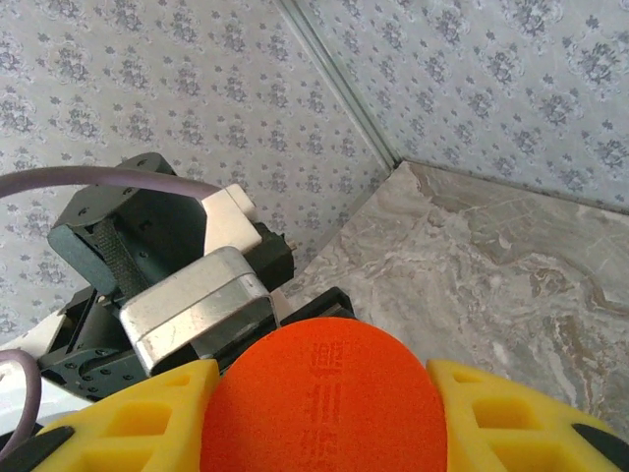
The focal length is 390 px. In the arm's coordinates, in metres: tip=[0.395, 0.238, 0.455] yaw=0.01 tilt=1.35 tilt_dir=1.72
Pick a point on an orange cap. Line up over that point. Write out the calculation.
Orange cap: pixel (328, 393)
Going straight down, the gripper lands at: (320, 381)
Gap right in the image ≈ 0.008 m
Gap up in the image ≈ -0.009 m
Image right, in the arm's axes = (cos(yaw), sin(yaw)) = (cos(0.01), sin(0.01)) = (1.000, 0.010)
Image up, in the arm's axes = (-sin(yaw), cos(yaw)) = (-0.010, 1.000)
Move = gap right × image right + gap up × image up = 0.008 × (1.000, 0.010) + (-0.009) × (-0.010, 1.000) = (0.008, -0.009) m
Goal = tip + move = (0.395, 0.238) + (0.008, -0.009) = (0.403, 0.229) m
Length of the move = √(0.008² + (-0.009)²) = 0.012 m
Lined up already (within 0.02 m)? 0.012 < 0.02, so yes
